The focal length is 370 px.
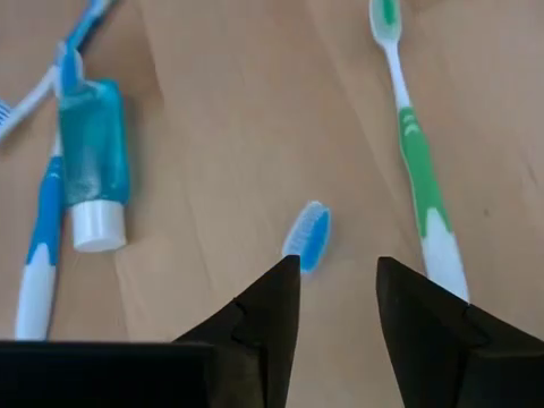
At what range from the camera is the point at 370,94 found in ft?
0.58

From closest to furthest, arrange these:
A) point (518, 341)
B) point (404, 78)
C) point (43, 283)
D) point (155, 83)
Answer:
1. point (518, 341)
2. point (404, 78)
3. point (43, 283)
4. point (155, 83)

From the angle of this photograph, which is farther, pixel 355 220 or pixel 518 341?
pixel 355 220

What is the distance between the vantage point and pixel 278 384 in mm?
72

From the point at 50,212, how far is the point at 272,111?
0.13 m

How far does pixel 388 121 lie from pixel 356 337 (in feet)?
0.33

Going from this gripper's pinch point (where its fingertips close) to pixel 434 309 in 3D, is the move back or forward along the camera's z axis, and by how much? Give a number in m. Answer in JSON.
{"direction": "back", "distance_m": 0.039}

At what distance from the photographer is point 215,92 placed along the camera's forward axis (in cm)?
20.3

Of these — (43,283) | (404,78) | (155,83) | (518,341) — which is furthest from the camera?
(155,83)

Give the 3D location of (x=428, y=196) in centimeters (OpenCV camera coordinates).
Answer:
(6.7, -0.3, 15.1)

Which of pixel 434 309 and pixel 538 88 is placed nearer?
pixel 434 309

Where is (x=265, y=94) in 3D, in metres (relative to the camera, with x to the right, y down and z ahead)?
(-0.003, -0.057, 0.194)

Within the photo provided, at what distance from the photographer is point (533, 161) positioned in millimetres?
148

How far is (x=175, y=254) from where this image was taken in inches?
7.35

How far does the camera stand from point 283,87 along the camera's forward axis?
19.2cm

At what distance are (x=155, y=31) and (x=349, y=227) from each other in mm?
168

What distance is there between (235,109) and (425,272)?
125 millimetres

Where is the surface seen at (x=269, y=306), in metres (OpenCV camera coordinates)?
(0.000, 0.020, 0.072)

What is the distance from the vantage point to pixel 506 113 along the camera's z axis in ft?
0.51

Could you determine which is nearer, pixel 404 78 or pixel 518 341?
pixel 518 341

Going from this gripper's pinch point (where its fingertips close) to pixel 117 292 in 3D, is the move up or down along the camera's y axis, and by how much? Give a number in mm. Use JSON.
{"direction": "down", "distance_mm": 25}

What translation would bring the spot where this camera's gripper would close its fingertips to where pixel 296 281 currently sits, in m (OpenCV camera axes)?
(-0.014, -0.001, -0.017)

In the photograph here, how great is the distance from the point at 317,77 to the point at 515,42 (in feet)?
0.31

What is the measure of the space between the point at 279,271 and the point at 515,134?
0.430 feet

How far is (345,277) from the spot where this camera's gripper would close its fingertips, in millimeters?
55

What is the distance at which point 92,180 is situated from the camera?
0.19 metres

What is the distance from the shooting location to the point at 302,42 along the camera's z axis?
19.6 cm
